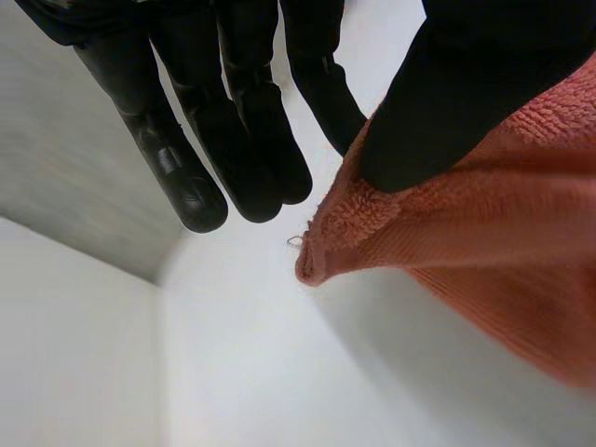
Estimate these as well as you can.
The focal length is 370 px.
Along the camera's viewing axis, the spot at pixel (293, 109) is 50.7 cm out.
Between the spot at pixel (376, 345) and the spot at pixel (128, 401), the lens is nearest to the spot at pixel (376, 345).
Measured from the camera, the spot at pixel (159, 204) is 62.7 cm away.
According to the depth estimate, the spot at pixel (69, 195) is 56.8 cm from the camera.
